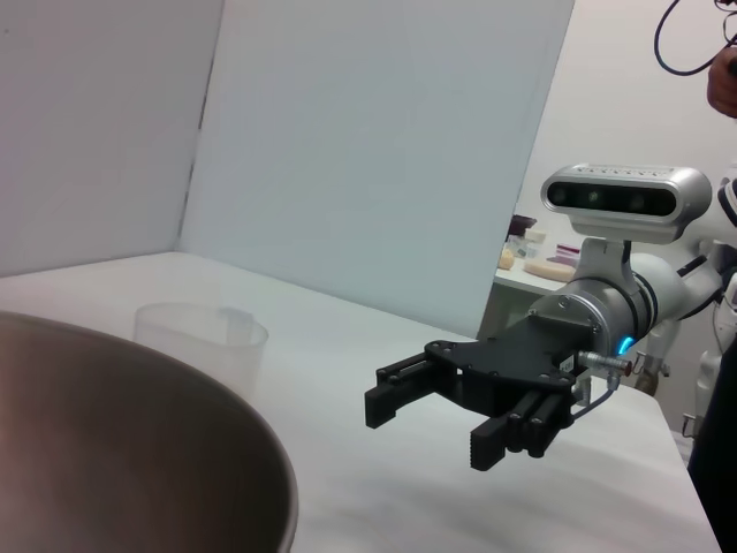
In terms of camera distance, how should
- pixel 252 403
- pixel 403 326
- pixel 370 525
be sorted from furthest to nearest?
pixel 403 326, pixel 252 403, pixel 370 525

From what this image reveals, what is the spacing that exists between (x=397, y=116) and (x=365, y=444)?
0.44m

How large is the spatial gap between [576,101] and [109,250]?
179.6 centimetres

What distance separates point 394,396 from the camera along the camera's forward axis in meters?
0.35

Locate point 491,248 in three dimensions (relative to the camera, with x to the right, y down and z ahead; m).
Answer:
(0.144, -0.035, 0.777)

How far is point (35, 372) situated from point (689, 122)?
7.185 ft

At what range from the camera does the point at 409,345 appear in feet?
2.32

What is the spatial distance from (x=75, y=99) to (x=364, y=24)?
320 mm

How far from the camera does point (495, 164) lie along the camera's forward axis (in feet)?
2.50

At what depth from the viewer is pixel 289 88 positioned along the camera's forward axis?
2.659 feet

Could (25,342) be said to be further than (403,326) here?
No

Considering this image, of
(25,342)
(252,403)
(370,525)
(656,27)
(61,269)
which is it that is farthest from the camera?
(656,27)

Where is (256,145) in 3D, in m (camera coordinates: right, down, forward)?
(-0.124, -0.158, 0.831)

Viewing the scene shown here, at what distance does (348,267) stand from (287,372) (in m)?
0.29

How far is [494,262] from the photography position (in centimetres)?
77.8

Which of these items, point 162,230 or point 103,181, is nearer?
point 103,181

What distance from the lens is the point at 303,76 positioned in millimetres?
804

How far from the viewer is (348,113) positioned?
0.80 metres

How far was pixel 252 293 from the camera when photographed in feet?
2.50

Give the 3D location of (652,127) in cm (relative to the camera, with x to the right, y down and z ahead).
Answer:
(88.3, -46.2, 214.7)

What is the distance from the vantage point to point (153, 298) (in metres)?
0.66

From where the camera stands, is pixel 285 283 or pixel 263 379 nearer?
pixel 263 379

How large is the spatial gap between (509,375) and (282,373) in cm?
24.5
